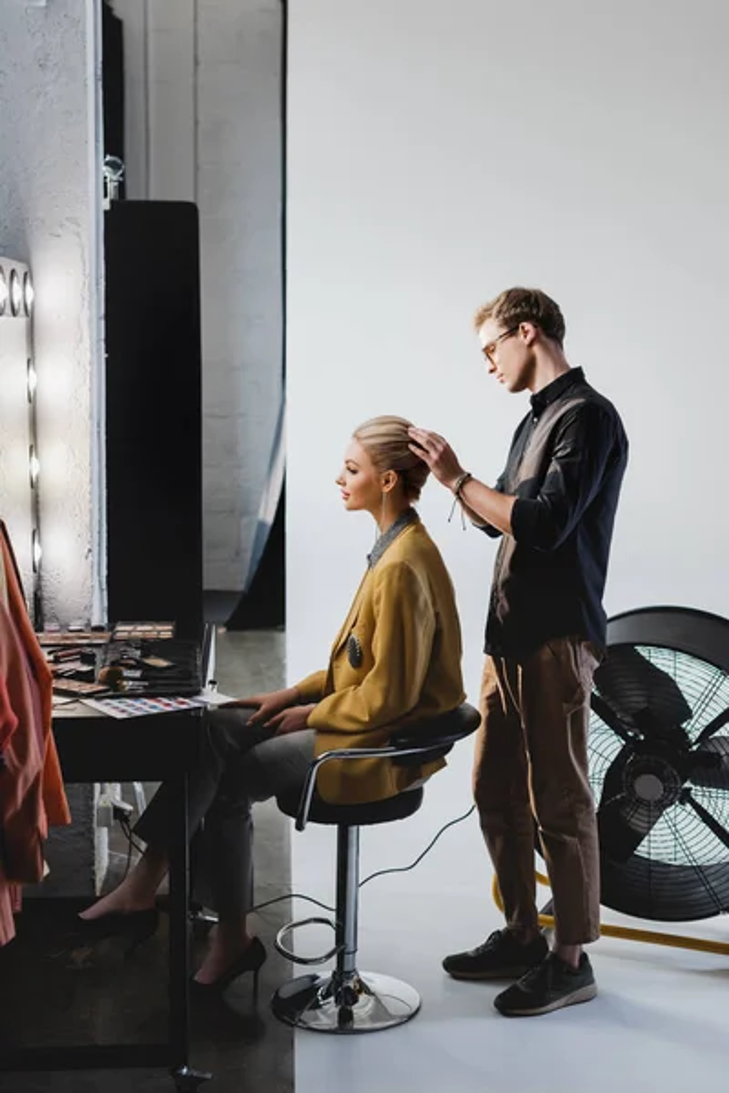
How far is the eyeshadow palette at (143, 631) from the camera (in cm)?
363.9
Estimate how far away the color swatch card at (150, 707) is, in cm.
295.1
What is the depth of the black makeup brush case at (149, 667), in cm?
328.0
